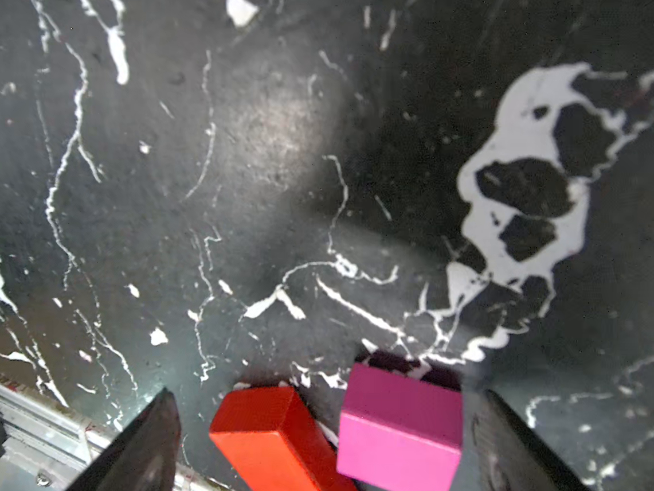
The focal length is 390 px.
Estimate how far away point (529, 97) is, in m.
0.065
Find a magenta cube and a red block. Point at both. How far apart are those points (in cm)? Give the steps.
Magenta cube: pixel (399, 448), depth: about 9.9 cm
Red block: pixel (266, 433), depth: about 11.5 cm
Gap in the image plane: about 3.7 cm
Depth gap = 11.5 - 9.9 = 1.6 cm
Distance = sqrt(gap in the image plane^2 + depth gap^2) = sqrt(3.7^2 + 1.6^2) = 4.0 cm
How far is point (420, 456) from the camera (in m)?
0.098
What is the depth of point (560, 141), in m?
0.067
